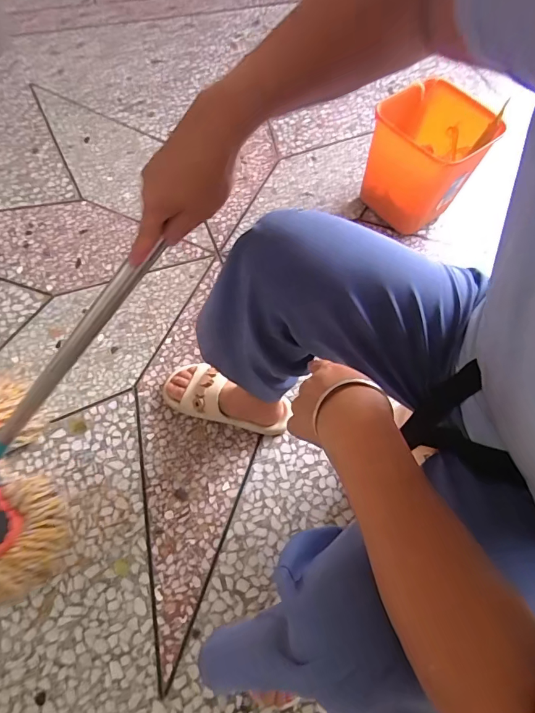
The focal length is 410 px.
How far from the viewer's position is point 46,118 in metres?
1.176

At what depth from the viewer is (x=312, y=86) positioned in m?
0.331

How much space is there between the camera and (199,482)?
2.436 feet

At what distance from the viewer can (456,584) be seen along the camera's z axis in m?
0.256

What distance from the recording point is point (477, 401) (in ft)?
1.454

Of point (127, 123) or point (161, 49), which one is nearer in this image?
point (127, 123)

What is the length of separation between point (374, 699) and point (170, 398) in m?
0.598

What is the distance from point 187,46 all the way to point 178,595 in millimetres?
1587

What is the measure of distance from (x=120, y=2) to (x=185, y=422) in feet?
5.078

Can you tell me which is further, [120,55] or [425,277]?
[120,55]

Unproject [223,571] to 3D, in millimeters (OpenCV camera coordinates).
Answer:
(-73, 355, 684)

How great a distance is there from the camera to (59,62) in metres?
1.267

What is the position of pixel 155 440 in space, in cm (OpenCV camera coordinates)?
(-20.9, 15.7, 77.5)

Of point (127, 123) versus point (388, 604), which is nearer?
point (388, 604)

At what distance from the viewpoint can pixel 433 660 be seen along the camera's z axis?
242mm

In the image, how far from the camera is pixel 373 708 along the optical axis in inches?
10.44

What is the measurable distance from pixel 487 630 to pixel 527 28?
14.73 inches

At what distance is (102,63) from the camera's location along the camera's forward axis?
4.237ft

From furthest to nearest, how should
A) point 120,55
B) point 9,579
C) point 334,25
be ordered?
point 120,55 > point 9,579 > point 334,25

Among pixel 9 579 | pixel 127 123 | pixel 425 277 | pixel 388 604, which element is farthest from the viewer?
pixel 127 123

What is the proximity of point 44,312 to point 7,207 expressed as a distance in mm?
342

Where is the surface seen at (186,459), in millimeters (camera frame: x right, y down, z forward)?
(-148, 189, 762)

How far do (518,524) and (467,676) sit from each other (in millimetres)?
214
